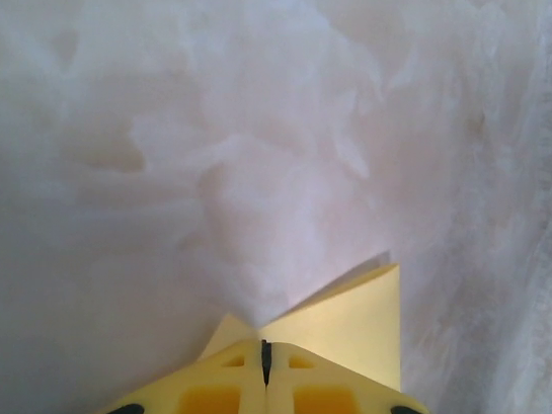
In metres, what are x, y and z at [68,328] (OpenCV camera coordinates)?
(-0.036, 0.021, 0.067)

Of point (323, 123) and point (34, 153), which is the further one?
point (323, 123)

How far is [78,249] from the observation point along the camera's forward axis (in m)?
0.067

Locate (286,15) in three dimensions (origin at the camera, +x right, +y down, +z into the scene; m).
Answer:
(0.002, -0.045, 0.094)

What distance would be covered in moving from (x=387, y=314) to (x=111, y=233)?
96 millimetres

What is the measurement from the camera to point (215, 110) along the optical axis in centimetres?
8.3

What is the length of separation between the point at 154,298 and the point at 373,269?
7.3 cm

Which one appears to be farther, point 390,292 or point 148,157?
point 390,292

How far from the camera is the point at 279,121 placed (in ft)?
0.312

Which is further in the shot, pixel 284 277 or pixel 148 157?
pixel 284 277

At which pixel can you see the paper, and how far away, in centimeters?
(357, 322), 12.2 centimeters

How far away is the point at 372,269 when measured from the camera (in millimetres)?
126

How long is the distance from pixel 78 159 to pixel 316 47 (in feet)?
0.213

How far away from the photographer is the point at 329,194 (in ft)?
0.359

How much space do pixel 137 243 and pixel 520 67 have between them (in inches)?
7.98

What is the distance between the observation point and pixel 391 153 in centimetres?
12.8

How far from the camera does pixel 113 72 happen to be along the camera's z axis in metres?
0.069

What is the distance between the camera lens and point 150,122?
2.91 inches
